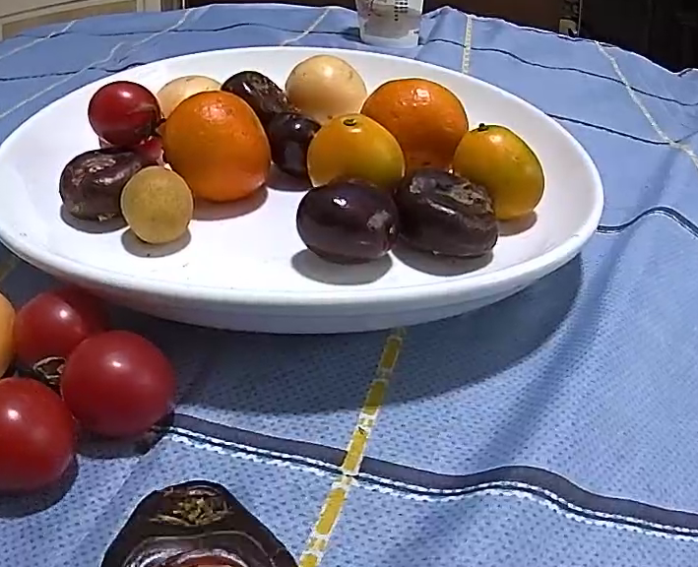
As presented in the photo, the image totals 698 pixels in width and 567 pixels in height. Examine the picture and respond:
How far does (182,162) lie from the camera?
0.748 feet

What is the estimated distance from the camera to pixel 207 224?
23.2 cm

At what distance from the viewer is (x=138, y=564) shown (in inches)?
3.91

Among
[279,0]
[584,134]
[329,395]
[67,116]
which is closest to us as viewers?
[329,395]

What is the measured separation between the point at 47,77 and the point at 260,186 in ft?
1.144

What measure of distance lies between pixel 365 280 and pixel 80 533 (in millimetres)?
122

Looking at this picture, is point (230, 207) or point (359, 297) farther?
point (230, 207)

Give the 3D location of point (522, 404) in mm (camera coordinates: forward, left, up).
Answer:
(175, -53, -33)

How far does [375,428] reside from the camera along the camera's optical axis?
16.4 centimetres

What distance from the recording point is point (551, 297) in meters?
0.222

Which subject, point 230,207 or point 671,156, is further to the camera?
point 671,156

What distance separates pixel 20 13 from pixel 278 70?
1359mm

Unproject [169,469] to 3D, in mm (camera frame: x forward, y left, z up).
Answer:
(148, 46, -48)

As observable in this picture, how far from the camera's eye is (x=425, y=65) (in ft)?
1.117

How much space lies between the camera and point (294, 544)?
13.2 cm

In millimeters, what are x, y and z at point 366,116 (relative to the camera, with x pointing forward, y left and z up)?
(256, -10, 72)

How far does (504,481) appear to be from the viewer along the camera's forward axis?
0.491ft

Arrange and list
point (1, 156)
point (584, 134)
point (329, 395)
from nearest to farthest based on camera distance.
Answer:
1. point (329, 395)
2. point (1, 156)
3. point (584, 134)

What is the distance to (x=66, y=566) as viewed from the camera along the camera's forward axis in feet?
0.394

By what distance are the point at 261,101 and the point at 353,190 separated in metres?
0.092

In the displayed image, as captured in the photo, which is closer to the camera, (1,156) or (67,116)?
(1,156)

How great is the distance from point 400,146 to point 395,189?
0.110ft

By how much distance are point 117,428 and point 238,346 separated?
0.170 feet
